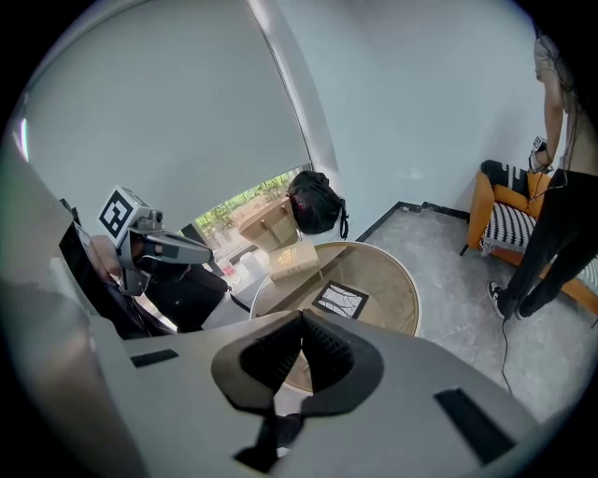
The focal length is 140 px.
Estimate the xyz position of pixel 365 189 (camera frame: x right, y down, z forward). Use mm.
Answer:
(516, -406, 1067)

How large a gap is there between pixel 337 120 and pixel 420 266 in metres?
1.169

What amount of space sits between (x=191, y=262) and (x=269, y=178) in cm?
78.5

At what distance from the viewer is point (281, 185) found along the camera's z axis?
1.218 meters

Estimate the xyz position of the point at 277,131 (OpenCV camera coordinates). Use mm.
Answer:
(-154, -688, 763)

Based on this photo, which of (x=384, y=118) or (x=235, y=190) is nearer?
(x=235, y=190)

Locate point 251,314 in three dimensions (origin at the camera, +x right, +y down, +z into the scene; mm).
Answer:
(-203, 300, 515)

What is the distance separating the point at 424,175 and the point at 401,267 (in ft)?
4.698

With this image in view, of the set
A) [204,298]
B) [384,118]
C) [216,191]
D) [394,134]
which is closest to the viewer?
[204,298]

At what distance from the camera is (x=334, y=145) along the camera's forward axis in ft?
2.511

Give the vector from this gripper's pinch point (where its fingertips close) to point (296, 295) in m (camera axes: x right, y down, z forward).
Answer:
(-0.017, 0.177, 0.455)

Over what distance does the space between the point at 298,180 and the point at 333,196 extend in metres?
0.234

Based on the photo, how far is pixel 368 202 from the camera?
3.751ft

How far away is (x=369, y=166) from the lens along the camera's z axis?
1004mm

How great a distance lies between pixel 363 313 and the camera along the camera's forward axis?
41.7 cm

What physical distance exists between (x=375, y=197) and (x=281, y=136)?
0.928 metres

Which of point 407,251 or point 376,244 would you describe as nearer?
point 407,251

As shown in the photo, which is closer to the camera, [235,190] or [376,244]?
[235,190]

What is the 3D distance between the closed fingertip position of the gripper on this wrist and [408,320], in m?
0.453

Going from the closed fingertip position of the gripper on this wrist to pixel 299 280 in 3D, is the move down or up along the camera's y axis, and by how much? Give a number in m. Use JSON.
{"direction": "down", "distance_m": 0.128}

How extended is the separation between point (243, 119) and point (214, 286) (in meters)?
0.943

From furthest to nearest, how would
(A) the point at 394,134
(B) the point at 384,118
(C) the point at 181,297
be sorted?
(A) the point at 394,134, (B) the point at 384,118, (C) the point at 181,297

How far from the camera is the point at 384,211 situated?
4.508 ft

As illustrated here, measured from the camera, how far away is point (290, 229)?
0.875 m

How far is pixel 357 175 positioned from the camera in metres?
0.956

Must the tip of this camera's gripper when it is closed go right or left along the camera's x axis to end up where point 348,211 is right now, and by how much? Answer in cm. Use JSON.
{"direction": "right", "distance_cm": 35.9}

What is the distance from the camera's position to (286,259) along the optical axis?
0.651 metres
